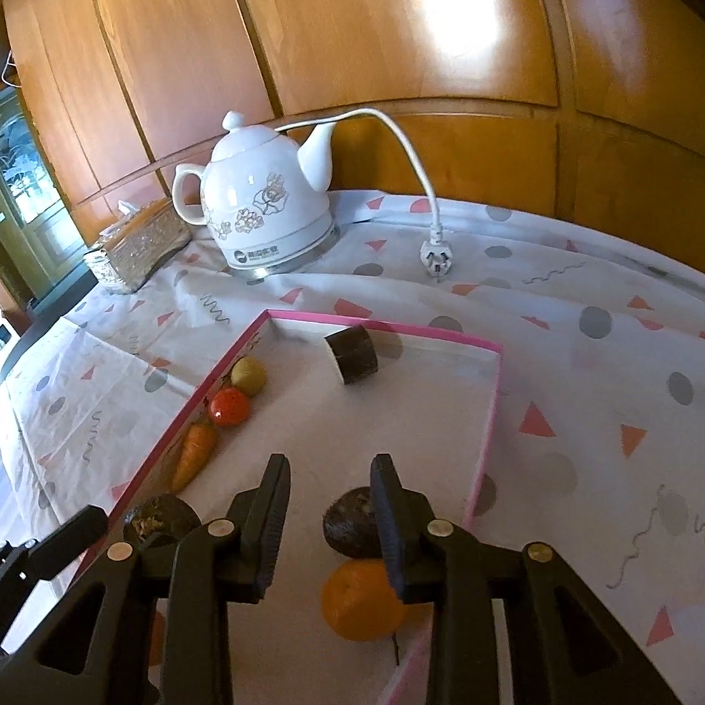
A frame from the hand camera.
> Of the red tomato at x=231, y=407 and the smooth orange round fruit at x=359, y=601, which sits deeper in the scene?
the red tomato
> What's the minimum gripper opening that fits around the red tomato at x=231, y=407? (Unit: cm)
2.9 cm
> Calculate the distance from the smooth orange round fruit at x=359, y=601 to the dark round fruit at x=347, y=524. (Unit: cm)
3.6 cm
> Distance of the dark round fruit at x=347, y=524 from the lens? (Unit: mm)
140 mm
